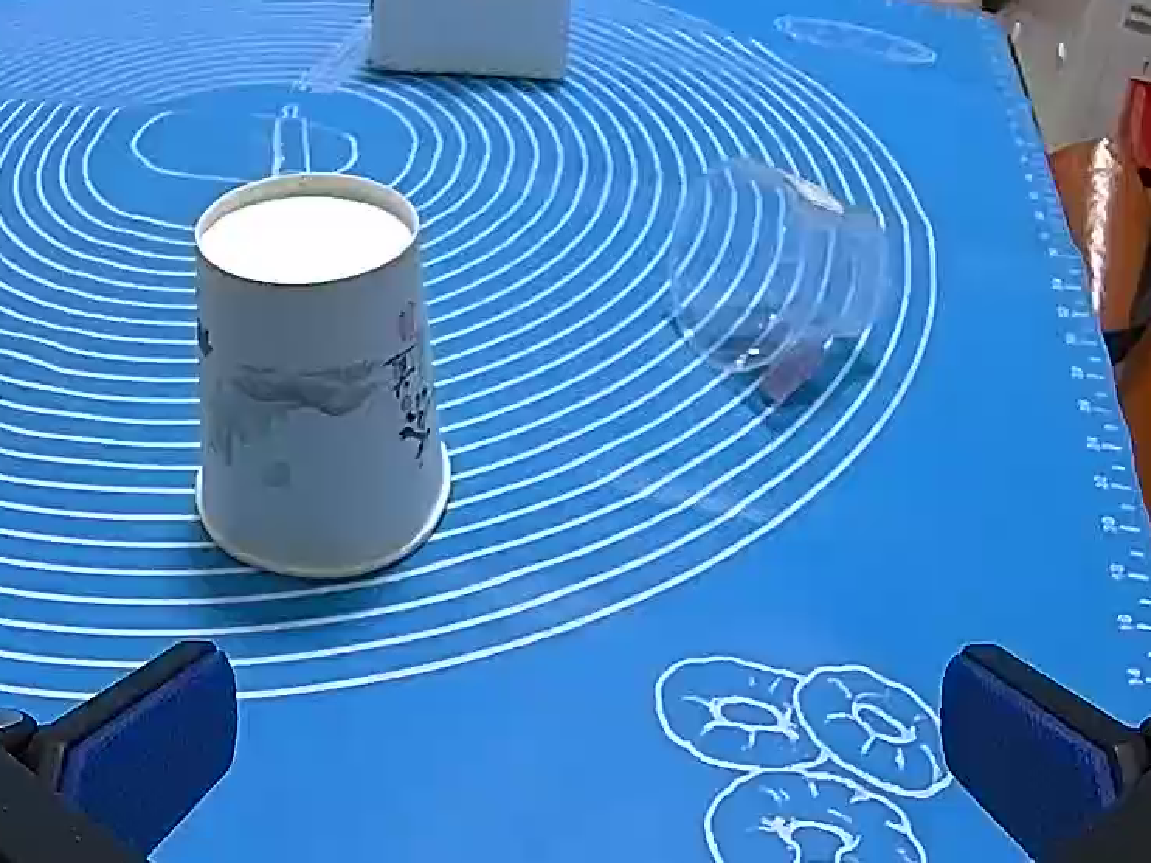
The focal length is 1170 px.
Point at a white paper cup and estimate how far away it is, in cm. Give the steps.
Position in the image: (320, 478)
Edges: (320, 174), (325, 577)
Apparent size = sqrt((325 - 320)**2 + (577 - 174)**2) = 403 px
Actual size ~ 9.8 cm
Distance = focal length * actual size / apparent size = 1170 * 9.8 / 403 = 28.5 cm
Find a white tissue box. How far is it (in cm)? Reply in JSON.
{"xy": [441, 16], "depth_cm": 50.2}
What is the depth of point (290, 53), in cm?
53.5
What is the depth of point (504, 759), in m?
0.242
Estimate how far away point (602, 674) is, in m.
0.264
